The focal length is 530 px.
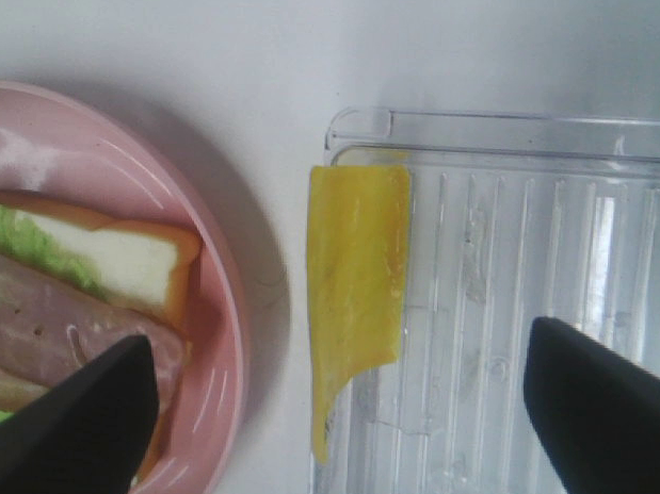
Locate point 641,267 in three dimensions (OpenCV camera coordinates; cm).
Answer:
(11.5, 0.8, 19.8)

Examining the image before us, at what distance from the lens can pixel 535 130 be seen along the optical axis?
0.648ft

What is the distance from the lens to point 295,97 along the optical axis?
0.698 feet

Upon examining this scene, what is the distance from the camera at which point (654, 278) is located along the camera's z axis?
7.80 inches

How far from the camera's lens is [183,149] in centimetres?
22.6

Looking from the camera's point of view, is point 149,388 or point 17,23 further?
point 17,23

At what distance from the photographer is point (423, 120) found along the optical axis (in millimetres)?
204

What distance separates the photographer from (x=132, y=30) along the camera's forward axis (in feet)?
0.734

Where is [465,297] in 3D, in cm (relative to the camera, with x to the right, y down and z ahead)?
(5.4, 2.0, 21.2)

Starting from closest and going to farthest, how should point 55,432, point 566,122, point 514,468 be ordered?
point 55,432 → point 566,122 → point 514,468

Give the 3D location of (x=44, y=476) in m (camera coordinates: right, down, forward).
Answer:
(-0.041, 0.033, 0.079)

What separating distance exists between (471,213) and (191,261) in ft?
0.379

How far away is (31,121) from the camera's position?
0.732ft

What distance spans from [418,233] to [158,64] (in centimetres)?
13.0

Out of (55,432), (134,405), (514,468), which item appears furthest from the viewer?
(514,468)

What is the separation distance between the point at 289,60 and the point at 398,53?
43 mm

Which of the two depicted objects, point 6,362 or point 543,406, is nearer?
point 543,406

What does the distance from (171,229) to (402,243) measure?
0.095 metres

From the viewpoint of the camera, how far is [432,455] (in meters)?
0.224

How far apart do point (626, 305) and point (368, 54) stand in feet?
0.445

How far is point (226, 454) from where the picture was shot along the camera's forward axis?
21.0cm

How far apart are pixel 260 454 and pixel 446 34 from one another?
0.189 m
